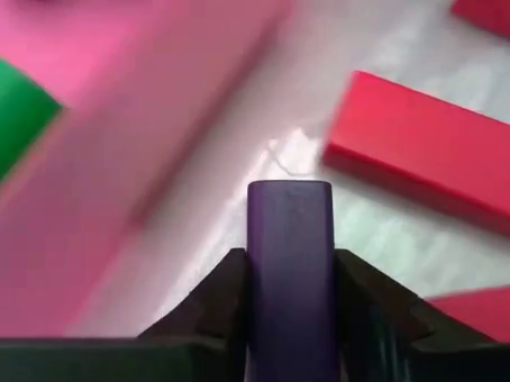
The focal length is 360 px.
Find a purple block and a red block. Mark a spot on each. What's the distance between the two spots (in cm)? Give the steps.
Purple block: pixel (293, 347), depth: about 8.7 cm
Red block: pixel (483, 170), depth: about 10.7 cm
Gap in the image plane: about 7.4 cm
Depth gap = 10.7 - 8.7 = 2.0 cm
Distance = sqrt(gap in the image plane^2 + depth gap^2) = sqrt(7.4^2 + 2.0^2) = 7.7 cm
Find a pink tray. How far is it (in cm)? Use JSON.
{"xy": [138, 61], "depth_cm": 13.0}
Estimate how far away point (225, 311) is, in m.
0.069
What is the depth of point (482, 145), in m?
0.109
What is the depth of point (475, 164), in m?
0.108
